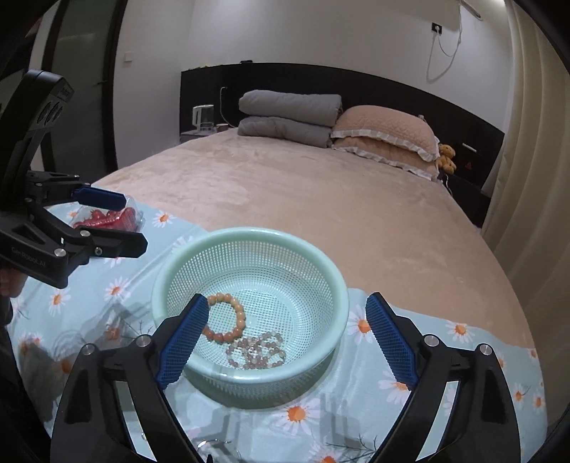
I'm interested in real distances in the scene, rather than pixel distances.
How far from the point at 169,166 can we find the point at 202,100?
152.9cm

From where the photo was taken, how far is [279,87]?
57.52 inches

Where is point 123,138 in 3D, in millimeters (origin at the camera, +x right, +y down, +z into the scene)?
(-1413, -864, 1389)

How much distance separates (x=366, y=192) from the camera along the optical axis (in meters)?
0.674

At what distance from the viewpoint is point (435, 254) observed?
42.8cm

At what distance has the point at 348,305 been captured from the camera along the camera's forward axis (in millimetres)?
213

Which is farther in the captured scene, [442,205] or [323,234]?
[442,205]

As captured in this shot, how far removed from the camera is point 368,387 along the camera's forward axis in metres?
0.196

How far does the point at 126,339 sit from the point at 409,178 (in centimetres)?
119.4

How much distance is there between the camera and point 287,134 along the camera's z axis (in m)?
1.236

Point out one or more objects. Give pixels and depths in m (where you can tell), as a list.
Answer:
- basket (249, 233): 0.301 m
- orange bracelet (241, 313)

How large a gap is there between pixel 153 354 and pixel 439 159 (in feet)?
5.738

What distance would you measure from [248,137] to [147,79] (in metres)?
1.331

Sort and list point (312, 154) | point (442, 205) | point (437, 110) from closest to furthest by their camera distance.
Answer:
point (442, 205), point (312, 154), point (437, 110)

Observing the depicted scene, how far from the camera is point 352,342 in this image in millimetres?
245

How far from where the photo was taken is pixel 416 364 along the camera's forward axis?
0.060 m

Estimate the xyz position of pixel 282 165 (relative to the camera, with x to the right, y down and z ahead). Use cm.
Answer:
(-0.6, -26.9, 79.5)

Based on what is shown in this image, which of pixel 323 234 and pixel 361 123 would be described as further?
pixel 361 123
